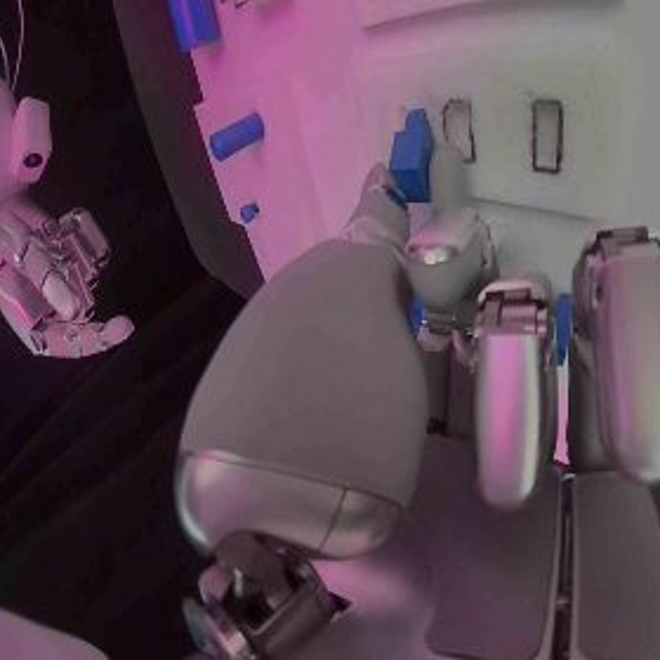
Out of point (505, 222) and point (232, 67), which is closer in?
Point (505, 222).
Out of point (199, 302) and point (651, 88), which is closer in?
Point (651, 88).
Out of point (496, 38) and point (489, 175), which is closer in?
Point (496, 38).
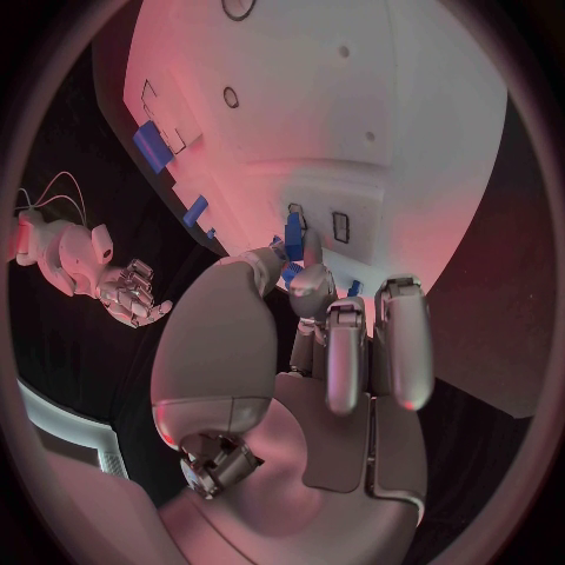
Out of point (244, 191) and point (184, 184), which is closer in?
Point (244, 191).
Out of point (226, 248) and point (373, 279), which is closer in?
Point (373, 279).
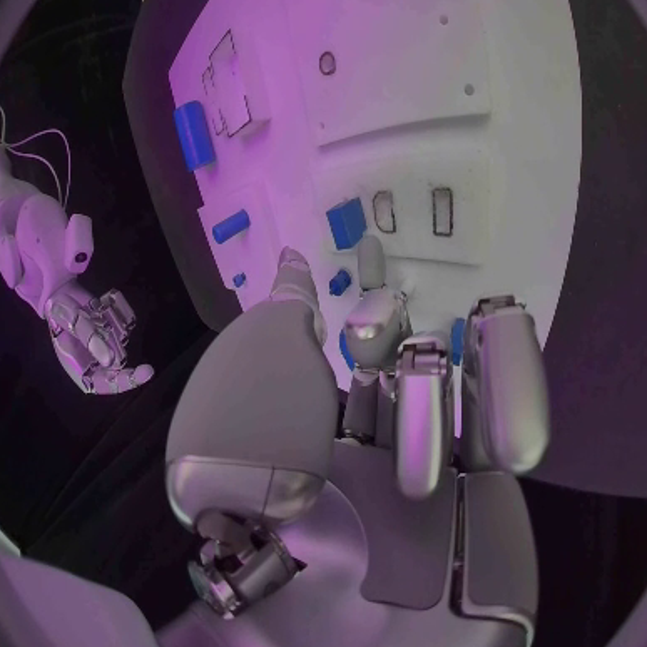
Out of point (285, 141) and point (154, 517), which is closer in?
Point (285, 141).
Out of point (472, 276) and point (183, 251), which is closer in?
Point (472, 276).
